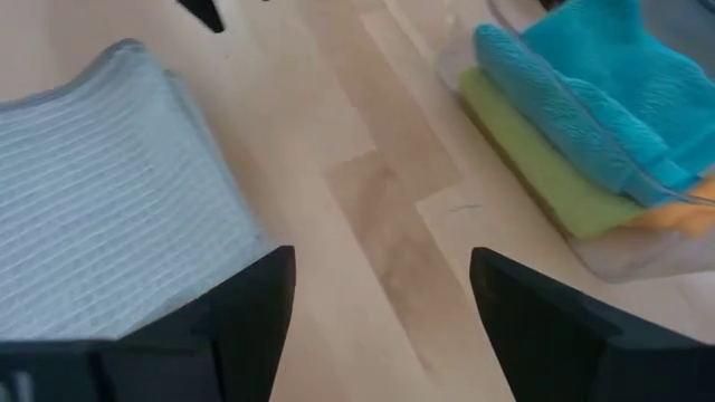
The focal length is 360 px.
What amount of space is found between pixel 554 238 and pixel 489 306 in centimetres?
19.4

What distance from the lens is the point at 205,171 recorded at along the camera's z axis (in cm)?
23.6

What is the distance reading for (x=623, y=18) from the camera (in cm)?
26.3

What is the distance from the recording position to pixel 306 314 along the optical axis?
0.22m

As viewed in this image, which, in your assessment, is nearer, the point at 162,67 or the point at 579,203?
the point at 579,203

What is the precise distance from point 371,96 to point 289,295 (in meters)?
0.23

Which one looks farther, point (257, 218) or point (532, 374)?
point (257, 218)

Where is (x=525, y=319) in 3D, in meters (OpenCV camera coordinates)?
(0.036, 0.026, 0.079)

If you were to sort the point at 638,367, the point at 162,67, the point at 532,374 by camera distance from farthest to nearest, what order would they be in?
the point at 162,67 → the point at 532,374 → the point at 638,367

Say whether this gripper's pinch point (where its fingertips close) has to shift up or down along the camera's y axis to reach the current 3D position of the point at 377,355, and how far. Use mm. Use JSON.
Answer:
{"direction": "down", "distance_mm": 71}

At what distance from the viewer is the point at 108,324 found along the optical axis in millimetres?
188

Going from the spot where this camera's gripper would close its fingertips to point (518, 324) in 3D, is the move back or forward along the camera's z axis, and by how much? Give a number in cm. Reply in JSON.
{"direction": "back", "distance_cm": 2.8}

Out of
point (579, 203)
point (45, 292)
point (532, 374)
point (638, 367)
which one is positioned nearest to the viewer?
point (638, 367)

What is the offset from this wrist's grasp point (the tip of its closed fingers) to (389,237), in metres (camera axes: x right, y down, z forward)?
(0.010, 0.005, 0.134)

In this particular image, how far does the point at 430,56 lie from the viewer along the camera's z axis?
1.047 ft

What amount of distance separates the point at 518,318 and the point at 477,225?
17.9 cm

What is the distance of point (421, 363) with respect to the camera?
8.33 inches

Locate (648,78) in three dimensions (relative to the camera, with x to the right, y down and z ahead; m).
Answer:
(0.200, -0.085, 0.248)

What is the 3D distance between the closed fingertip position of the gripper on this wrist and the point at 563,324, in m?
0.05

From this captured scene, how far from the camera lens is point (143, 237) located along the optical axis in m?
0.21

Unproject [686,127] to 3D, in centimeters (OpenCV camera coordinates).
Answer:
(20.8, -4.7, 22.8)

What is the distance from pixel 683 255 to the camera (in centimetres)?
26.3

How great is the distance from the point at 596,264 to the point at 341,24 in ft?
0.92

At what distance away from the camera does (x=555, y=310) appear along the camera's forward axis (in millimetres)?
69

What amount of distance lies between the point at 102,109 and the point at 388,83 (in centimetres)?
21.1

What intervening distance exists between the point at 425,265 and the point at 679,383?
19.2cm

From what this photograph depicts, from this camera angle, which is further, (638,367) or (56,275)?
(56,275)
